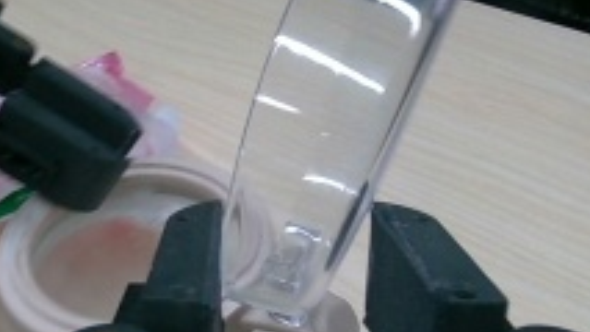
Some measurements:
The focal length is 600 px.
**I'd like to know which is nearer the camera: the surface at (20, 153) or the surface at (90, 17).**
surface at (20, 153)

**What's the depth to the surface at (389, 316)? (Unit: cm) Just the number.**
9.1

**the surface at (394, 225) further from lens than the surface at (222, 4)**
no

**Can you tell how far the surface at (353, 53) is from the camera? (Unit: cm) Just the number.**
9.3

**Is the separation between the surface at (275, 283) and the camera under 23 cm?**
yes

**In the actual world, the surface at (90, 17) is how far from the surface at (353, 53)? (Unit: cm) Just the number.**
46.6

